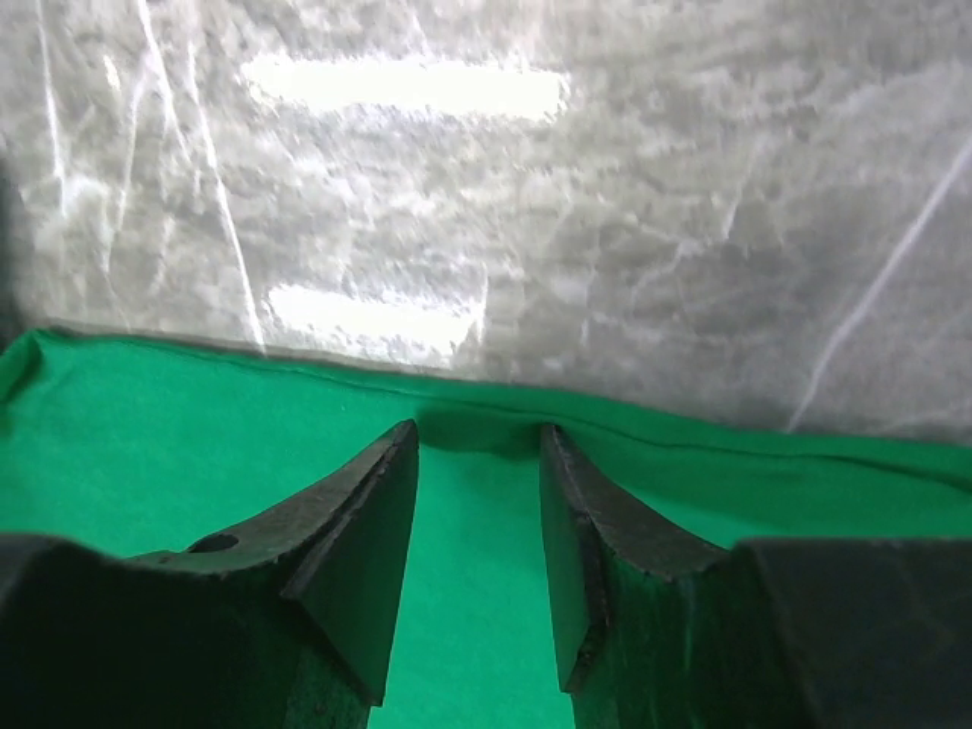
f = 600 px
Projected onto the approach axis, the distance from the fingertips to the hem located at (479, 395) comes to 0.8 cm.
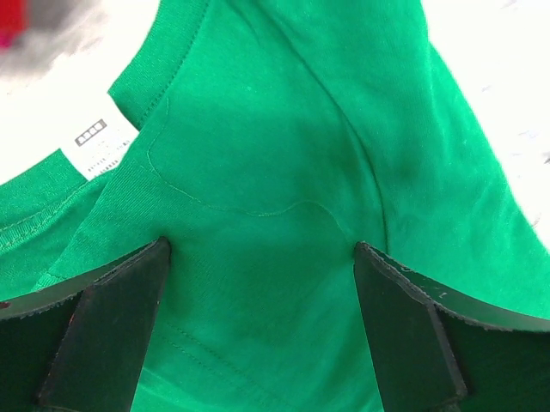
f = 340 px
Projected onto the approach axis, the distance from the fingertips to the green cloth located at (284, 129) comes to 4.1 cm.
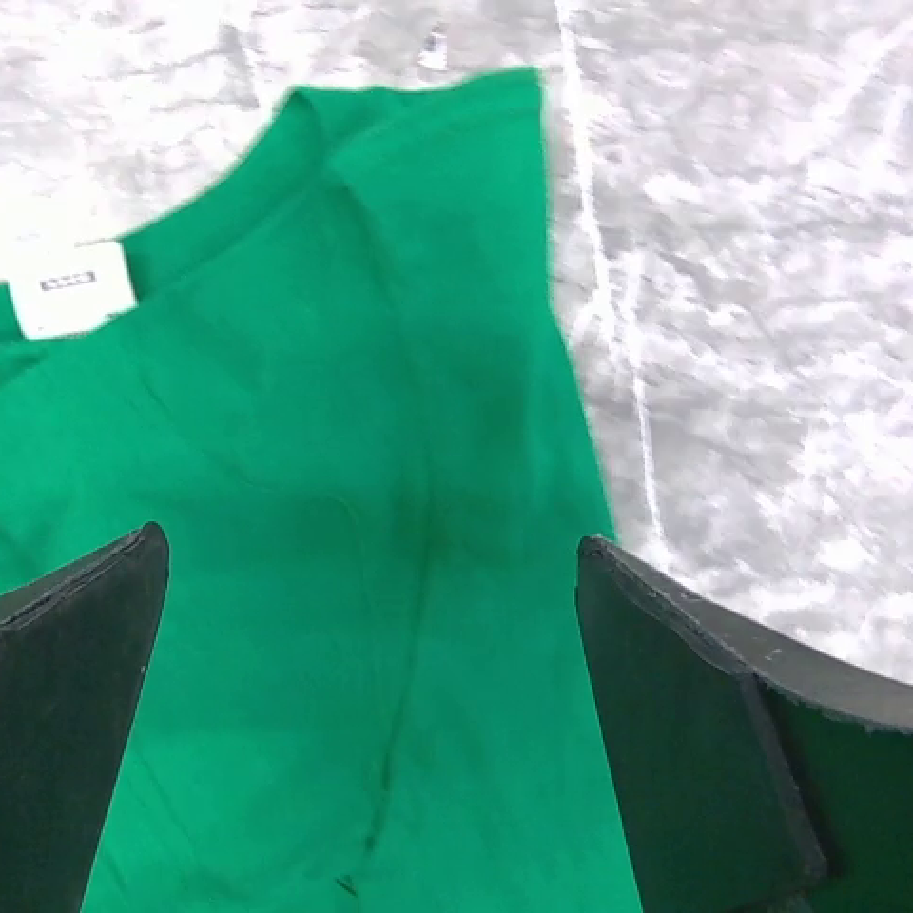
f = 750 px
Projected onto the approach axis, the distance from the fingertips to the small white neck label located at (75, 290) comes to 8.9 cm.
